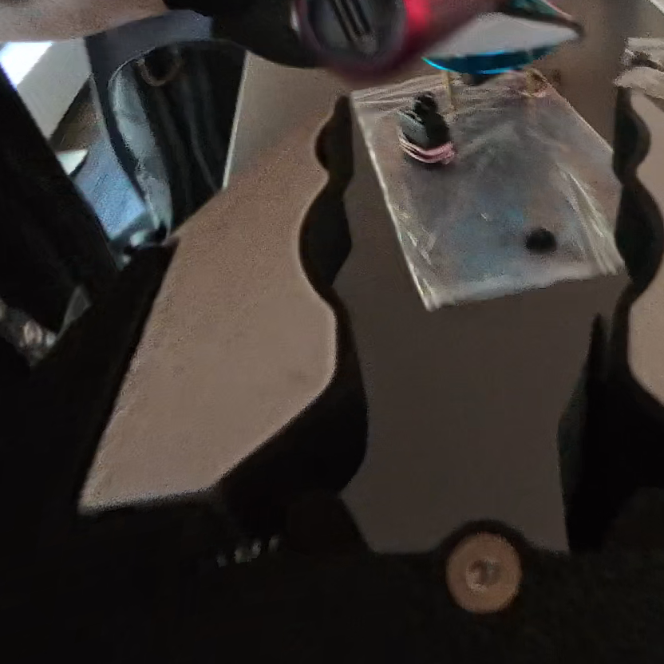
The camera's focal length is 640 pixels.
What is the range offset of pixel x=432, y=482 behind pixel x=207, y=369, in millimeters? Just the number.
242
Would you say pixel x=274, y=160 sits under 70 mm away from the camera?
nope
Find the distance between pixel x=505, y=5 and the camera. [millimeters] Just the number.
180
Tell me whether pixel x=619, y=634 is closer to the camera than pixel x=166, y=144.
yep
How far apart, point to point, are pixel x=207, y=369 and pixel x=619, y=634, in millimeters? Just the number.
50
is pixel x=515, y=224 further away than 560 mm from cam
nope
